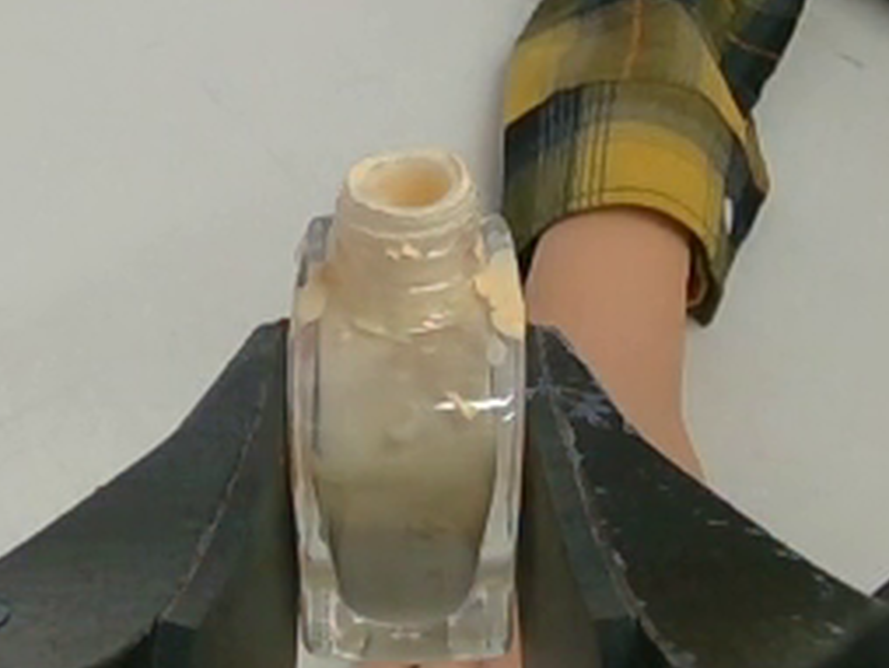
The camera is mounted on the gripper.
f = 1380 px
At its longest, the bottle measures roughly 4.6 cm.
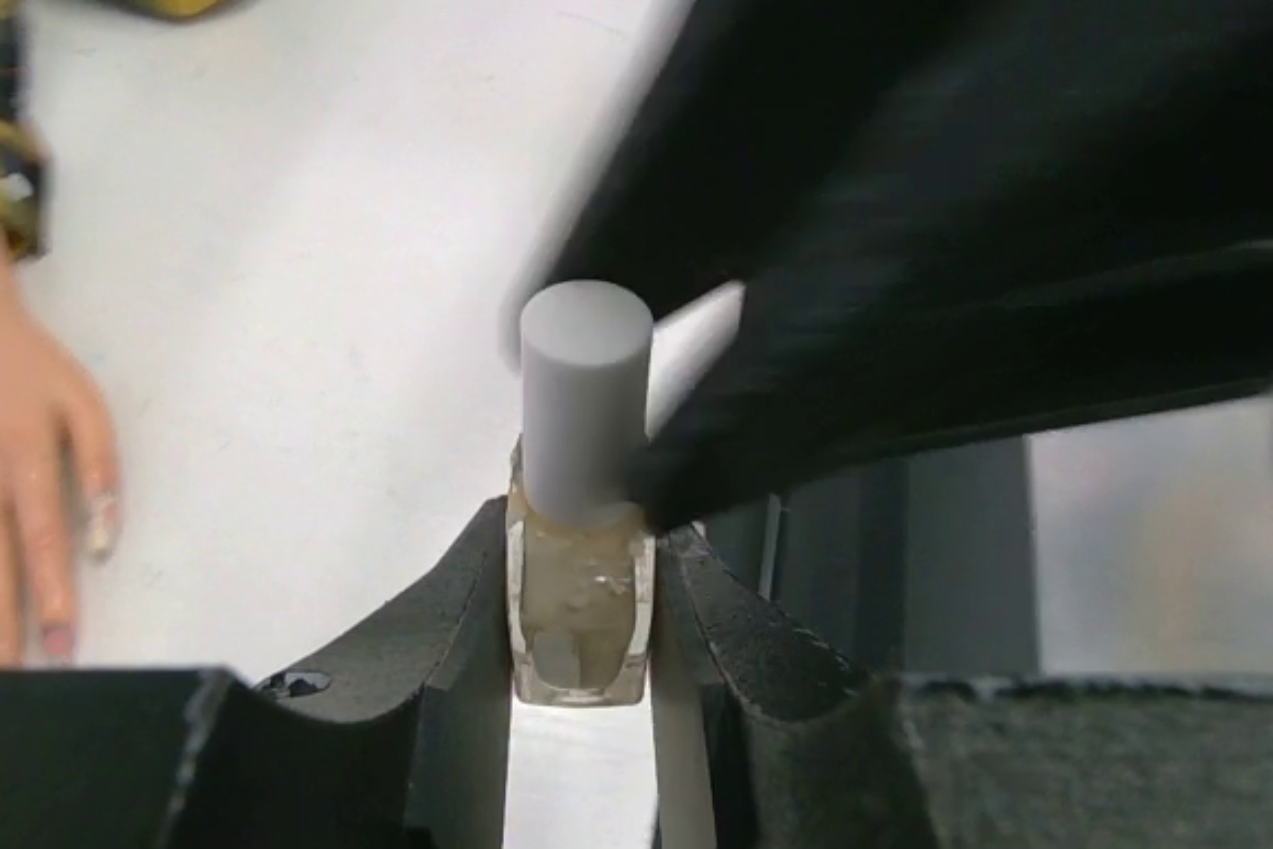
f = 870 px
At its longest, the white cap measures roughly 3.2 cm.
